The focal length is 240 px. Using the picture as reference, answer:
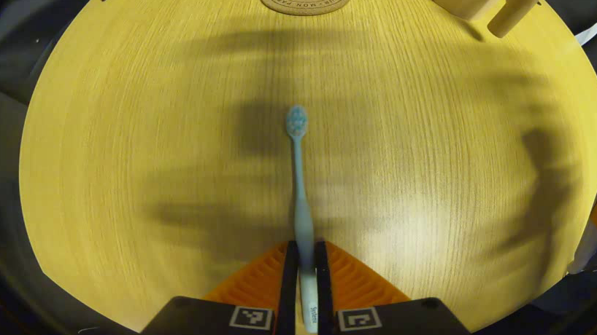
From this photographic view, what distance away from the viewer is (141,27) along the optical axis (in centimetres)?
17.3

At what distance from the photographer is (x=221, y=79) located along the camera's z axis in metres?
0.16

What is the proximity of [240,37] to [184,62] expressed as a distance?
5.4 centimetres

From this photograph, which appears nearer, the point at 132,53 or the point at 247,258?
the point at 247,258

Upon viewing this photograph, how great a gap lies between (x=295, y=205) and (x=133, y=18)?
0.31 meters

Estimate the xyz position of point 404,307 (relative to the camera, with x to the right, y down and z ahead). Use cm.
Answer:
(3.9, 6.2, 6.7)

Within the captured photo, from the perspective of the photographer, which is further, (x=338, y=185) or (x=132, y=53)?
(x=132, y=53)

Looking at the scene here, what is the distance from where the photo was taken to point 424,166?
14.5cm

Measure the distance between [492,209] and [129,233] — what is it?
0.973 feet

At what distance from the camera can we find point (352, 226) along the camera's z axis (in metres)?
0.14

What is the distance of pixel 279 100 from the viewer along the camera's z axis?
0.16m

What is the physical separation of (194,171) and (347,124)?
112 mm

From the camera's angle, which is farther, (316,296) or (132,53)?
(132,53)

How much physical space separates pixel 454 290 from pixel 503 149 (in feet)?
0.46

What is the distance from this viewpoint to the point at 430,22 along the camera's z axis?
6.14 inches

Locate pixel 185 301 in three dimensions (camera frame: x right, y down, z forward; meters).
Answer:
(-0.045, 0.061, 0.070)

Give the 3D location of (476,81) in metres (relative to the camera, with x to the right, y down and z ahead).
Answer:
(0.156, -0.081, 0.148)

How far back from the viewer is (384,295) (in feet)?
0.28

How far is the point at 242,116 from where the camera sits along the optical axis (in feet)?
0.51

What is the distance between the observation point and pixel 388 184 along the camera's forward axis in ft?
0.48

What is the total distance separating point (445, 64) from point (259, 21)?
16.9 cm
